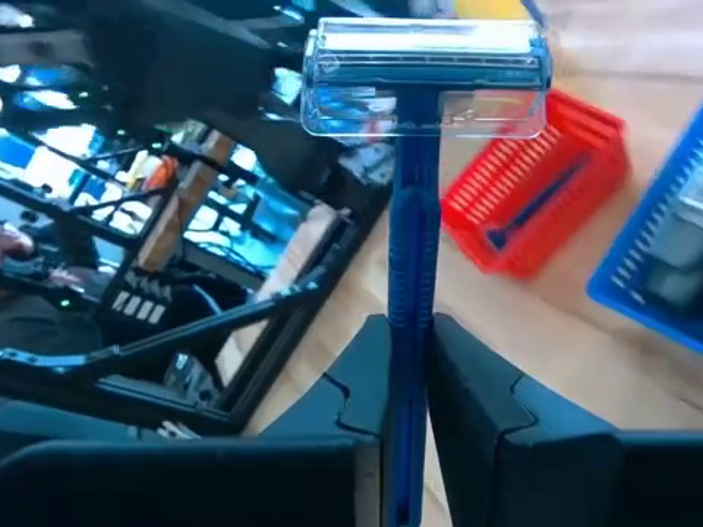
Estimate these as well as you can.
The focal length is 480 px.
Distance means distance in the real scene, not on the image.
Query: Between the spot at pixel x=440, y=352 and the spot at pixel x=621, y=79, how far is it?
Result: 0.444 m
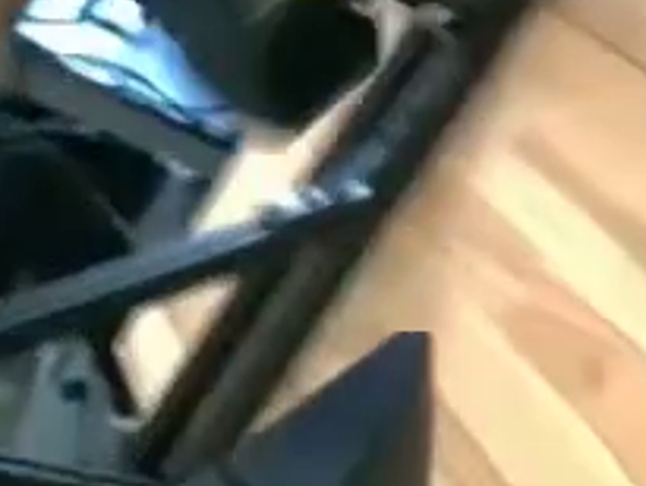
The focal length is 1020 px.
Query: Between the spot at pixel x=540, y=112 and the spot at pixel x=600, y=260, how far is it?
Result: 0.102 m
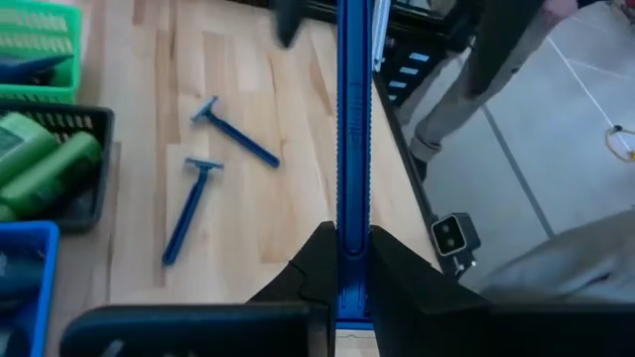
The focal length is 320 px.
Query: Between the spot at pixel x=371, y=261 and the spot at pixel x=244, y=223, how far is it?
Result: 0.275 m
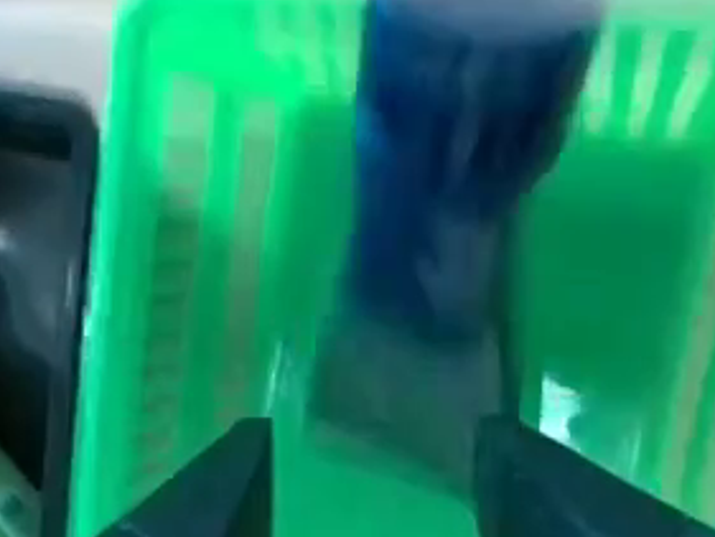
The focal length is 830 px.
Query: Between the spot at pixel x=136, y=520 and the spot at pixel x=248, y=377, how far is it?
Result: 0.115 m
